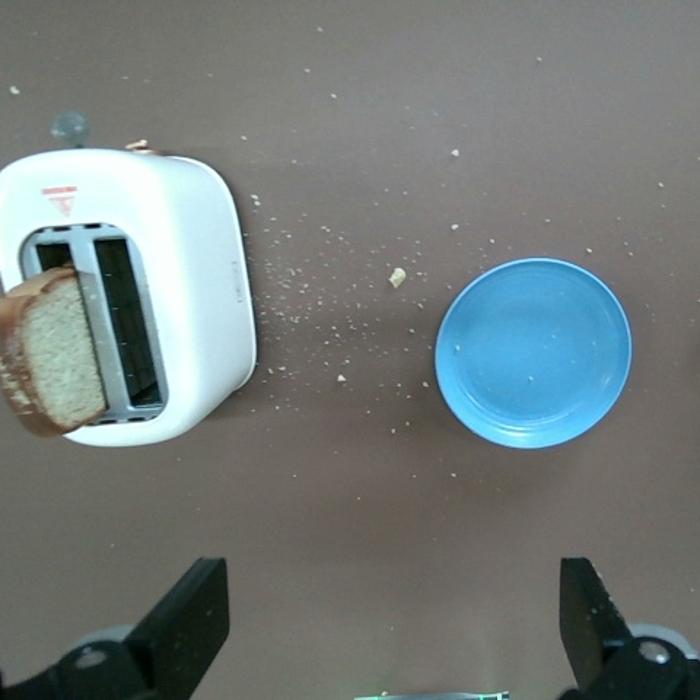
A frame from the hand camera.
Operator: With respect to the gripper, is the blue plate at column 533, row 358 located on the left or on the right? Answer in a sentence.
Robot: In the photo, the blue plate at column 533, row 358 is found to the right of the gripper.
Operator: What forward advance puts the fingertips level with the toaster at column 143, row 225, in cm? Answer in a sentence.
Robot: Looking down the gripper's axis, the fingertips are behind the toaster at column 143, row 225 by 24.3 centimetres.
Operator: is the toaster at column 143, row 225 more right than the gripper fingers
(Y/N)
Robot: N
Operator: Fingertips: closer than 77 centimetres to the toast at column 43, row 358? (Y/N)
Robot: Y
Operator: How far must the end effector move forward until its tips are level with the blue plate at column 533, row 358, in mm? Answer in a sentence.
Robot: In the pointing direction, the distance still to close between the jaws and the blue plate at column 533, row 358 is 425 millimetres.
